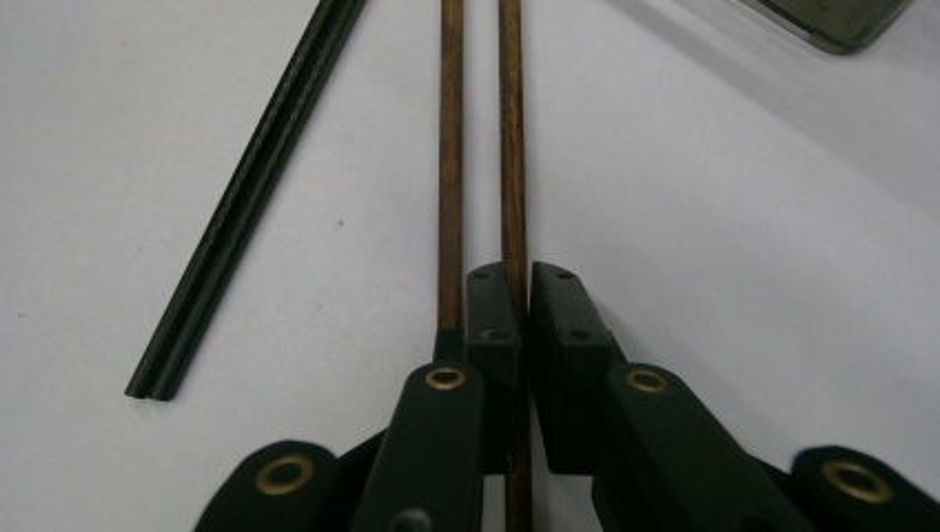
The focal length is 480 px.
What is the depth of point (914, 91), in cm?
13.9
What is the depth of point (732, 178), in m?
0.128
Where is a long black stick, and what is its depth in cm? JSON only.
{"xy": [187, 315], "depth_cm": 11.0}
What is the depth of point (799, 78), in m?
0.140
